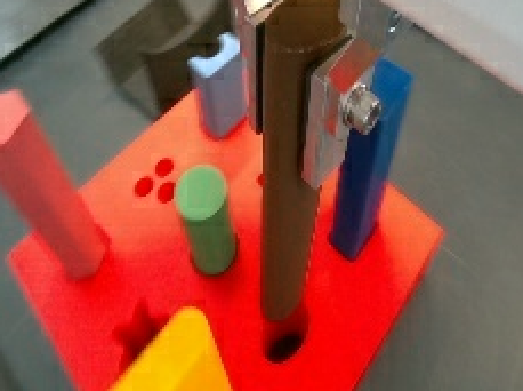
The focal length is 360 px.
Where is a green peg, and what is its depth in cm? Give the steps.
Location: (204, 220)
Edges: (182, 224), (230, 217)
Size in the image = sqrt((230 - 182)^2 + (224 - 217)^2) = 49 px
Physical size: about 2.9 cm
Distance = focal length * physical size / size in the image = 360 * 2.9 / 49 = 21.3 cm
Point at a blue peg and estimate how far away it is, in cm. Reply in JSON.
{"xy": [364, 172], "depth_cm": 19.8}
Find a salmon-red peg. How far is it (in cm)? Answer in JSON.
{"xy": [46, 186], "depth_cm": 20.0}
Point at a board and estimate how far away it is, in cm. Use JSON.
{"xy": [373, 305], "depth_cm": 23.7}
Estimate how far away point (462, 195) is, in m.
0.335
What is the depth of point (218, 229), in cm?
22.3
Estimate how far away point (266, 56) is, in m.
0.124
